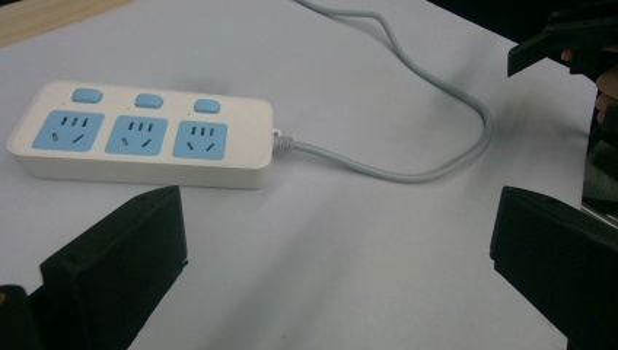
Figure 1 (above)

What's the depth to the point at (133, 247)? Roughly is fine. approx. 67 millimetres
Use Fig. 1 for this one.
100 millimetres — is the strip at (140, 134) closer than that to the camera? no
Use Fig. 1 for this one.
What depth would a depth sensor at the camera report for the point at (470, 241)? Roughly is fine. approx. 254 millimetres
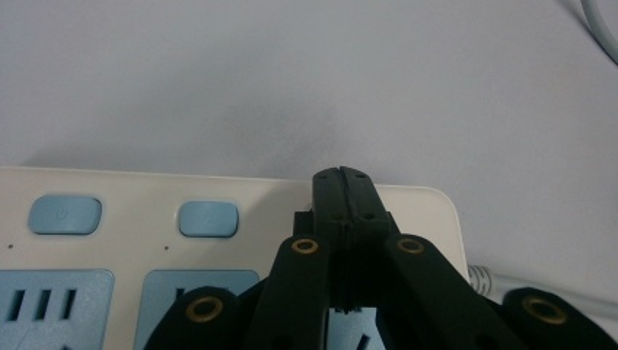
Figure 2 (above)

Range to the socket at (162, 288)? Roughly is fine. approx. 94 millimetres
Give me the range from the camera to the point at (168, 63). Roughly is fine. approx. 154 millimetres
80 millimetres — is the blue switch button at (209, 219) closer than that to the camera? no
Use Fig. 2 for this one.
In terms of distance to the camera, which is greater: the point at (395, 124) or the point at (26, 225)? the point at (395, 124)
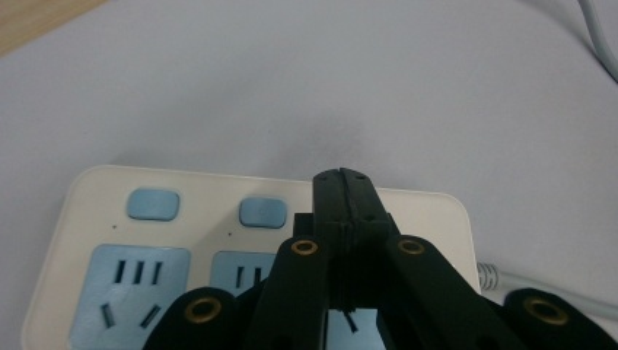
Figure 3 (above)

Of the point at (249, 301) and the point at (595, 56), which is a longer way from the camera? the point at (595, 56)
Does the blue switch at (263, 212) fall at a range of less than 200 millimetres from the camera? yes
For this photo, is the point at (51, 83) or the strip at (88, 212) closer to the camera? the strip at (88, 212)
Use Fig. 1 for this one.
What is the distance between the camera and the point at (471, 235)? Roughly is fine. approx. 257 millimetres
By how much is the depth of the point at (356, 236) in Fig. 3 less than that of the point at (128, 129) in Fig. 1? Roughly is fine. 139 millimetres
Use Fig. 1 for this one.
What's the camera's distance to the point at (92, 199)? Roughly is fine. approx. 216 millimetres
